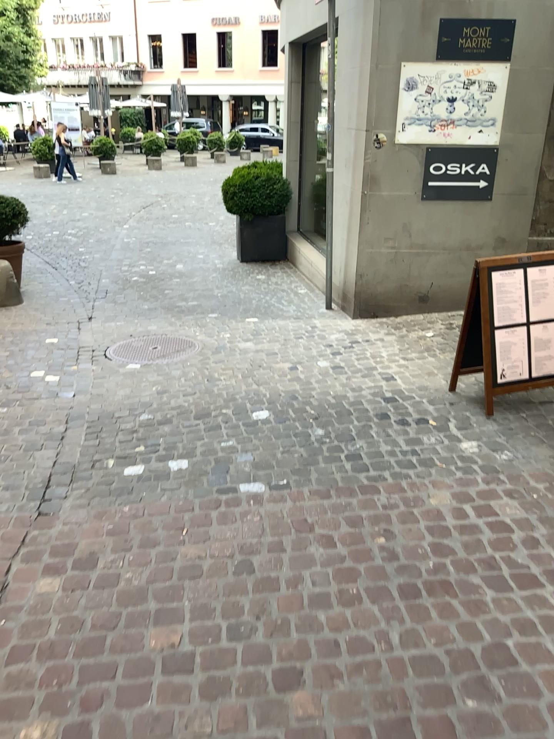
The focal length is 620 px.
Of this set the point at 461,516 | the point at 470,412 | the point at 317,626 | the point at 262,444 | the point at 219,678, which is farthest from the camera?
the point at 470,412

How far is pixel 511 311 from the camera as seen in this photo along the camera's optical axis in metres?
3.40

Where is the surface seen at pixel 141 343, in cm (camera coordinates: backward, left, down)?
(-476, 104, -14)

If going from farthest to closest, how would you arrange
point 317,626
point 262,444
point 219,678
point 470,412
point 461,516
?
point 470,412, point 262,444, point 461,516, point 317,626, point 219,678

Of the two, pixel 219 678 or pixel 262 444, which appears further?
pixel 262 444

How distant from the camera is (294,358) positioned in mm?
4355

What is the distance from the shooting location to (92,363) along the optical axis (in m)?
4.36

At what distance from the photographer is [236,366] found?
4242 mm

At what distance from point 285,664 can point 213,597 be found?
39cm

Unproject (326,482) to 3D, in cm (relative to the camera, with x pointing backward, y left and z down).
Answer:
(-279, -23, 55)

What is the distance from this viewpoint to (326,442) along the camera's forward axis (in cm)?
317

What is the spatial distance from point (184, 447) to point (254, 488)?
548 mm

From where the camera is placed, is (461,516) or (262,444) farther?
(262,444)

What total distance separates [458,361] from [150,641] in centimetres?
241

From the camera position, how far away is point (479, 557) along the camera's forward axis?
2244mm

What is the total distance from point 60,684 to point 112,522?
806 mm

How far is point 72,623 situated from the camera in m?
2.01

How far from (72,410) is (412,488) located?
6.67 ft

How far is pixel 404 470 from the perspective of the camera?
2.86 metres

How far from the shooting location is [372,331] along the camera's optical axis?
4.87 metres

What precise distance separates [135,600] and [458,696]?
1066mm

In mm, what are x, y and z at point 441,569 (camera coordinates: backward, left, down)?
(-2195, -590, 739)

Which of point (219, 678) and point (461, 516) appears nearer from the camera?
point (219, 678)
